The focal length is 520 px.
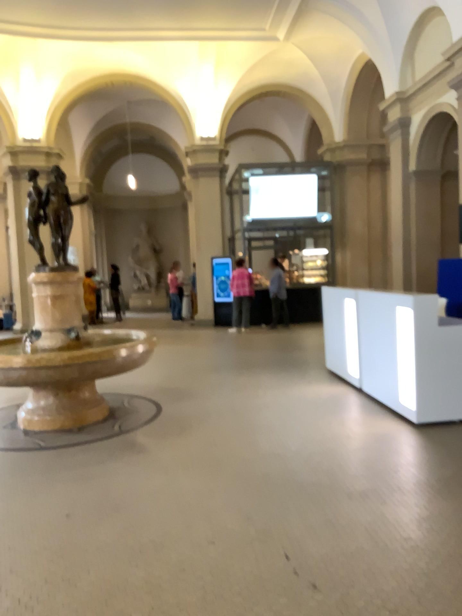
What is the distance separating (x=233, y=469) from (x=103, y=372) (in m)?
1.58

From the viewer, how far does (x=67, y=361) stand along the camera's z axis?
4.71 metres

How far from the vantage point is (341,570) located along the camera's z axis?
8.07 ft

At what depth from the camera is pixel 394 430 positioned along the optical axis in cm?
448

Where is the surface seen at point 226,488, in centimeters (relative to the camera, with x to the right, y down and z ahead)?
(-4, 121, 344)

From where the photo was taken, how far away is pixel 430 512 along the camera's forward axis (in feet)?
9.86

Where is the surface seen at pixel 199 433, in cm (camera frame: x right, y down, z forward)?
(-29, 113, 462)

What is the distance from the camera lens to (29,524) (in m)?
3.05

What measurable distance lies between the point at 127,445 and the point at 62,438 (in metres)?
0.62

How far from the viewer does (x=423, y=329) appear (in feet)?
14.6

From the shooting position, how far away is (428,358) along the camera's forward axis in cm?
447

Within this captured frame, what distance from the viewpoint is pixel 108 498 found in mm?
3354

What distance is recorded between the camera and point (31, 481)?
369 cm

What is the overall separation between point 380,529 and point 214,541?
0.90m

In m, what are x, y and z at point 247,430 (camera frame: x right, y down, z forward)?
(0.14, 1.11, 4.64)

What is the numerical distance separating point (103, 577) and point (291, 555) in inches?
36.2
